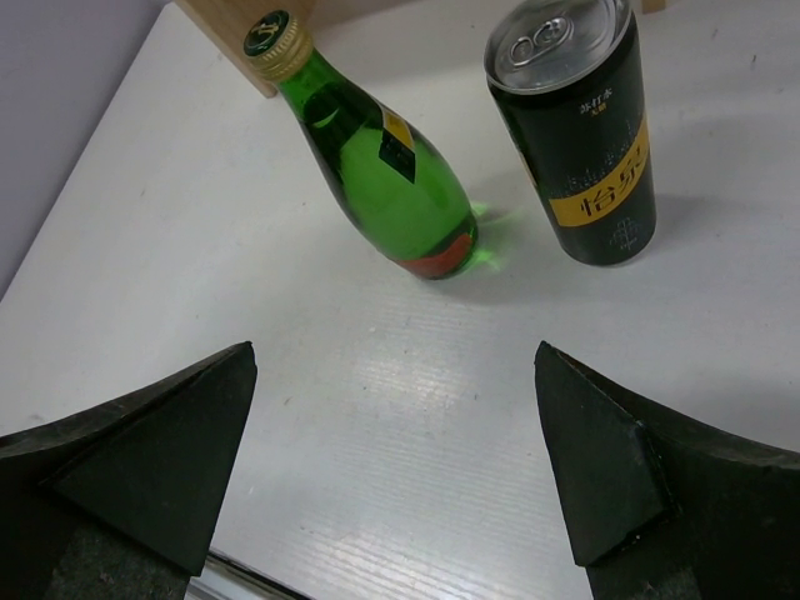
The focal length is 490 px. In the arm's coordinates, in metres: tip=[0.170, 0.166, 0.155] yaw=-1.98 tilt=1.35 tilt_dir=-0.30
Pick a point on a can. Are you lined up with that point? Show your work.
Can: pixel (563, 61)
Going straight down, the gripper lands at: (532, 438)
Error right in the image ≈ 0.062 m
Error up in the image ≈ 0.108 m
Image right, in the arm's axes = (cos(yaw), sin(yaw)) = (cos(-1.98), sin(-1.98)) = (-0.398, -0.917)
Image up, in the arm's axes = (-sin(yaw), cos(yaw)) = (0.917, -0.398)
Move = error right × image right + error up × image up = 0.062 × (-0.398, -0.917) + 0.108 × (0.917, -0.398) = (0.074, -0.100) m
Target = tip + move = (0.170, 0.166) + (0.074, -0.100) = (0.244, 0.066) m
Length of the move = √(0.074² + (-0.100)²) = 0.124 m
Lined up (within 0.02 m)? 0.124 ≥ 0.02, so no
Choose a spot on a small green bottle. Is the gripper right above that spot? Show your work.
Small green bottle: pixel (395, 188)
Going straight down, the gripper lands at: (532, 438)
Error right in the image ≈ -0.036 m
Error up in the image ≈ 0.120 m
Image right, in the arm's axes = (cos(yaw), sin(yaw)) = (cos(-1.98), sin(-1.98)) = (-0.398, -0.917)
Image up, in the arm's axes = (-sin(yaw), cos(yaw)) = (0.917, -0.398)
Move = error right × image right + error up × image up = -0.036 × (-0.398, -0.917) + 0.120 × (0.917, -0.398) = (0.124, -0.015) m
Target = tip + move = (0.170, 0.166) + (0.124, -0.015) = (0.294, 0.151) m
Length of the move = √(0.124² + (-0.015)²) = 0.125 m
Lined up (within 0.02 m)? 0.125 ≥ 0.02, so no
